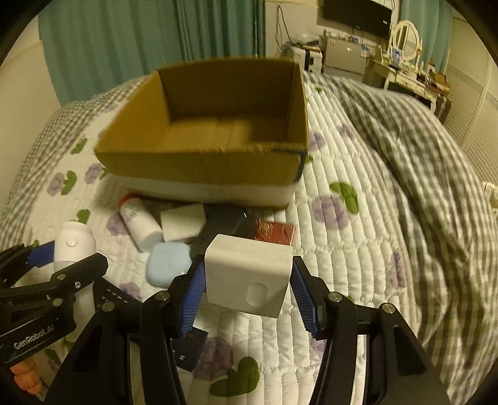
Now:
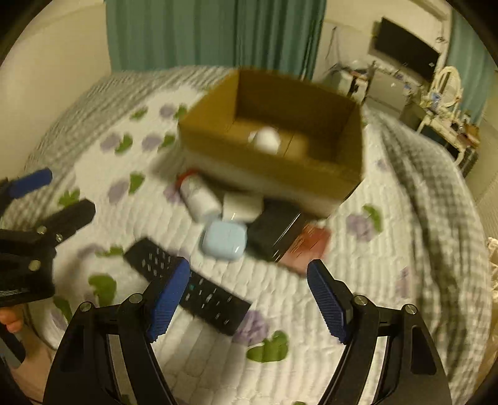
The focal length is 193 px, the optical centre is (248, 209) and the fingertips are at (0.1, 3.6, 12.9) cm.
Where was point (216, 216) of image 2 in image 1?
[158, 238]
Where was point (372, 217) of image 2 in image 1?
[344, 195]
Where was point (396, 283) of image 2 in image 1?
[387, 272]
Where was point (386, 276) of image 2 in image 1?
[373, 266]
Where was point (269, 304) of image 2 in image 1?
[232, 328]
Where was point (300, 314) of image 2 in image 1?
[271, 333]
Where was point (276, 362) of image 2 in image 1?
[245, 395]
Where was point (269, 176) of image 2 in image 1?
[204, 177]
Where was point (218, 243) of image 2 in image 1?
[162, 269]
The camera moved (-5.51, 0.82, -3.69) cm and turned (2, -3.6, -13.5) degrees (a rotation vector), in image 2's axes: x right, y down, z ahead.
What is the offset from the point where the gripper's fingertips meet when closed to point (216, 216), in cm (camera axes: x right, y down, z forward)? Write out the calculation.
In image 1: (158, 238)
Lens distortion: too large to triangulate
Depth ≈ 24.0 cm
Right of the camera = (x − centre x) × depth ÷ focal length = (216 − 248) × 24.0 ÷ 193 = -4.0 cm
Down from the camera = (y − centre y) × depth ÷ focal length = (216 − 209) × 24.0 ÷ 193 = 0.9 cm
Offset = (right, down, depth) − fingertips = (-4.0, 0.9, 24.0) − (0.1, 3.6, 12.9) = (-4.1, -2.7, 11.1) cm
Is that point where the fingertips would close? no
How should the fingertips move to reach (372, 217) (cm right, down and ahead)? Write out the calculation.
In image 1: (344, 195)
Lens distortion: too large to triangulate
Depth ≈ 24.3 cm
Right of the camera ≈ 18.3 cm
Down from the camera ≈ 1.2 cm
Offset = (right, down, depth) − fingertips = (18.3, 1.2, 24.3) − (0.1, 3.6, 12.9) = (18.2, -2.4, 11.4) cm
Is that point where the fingertips would close? no
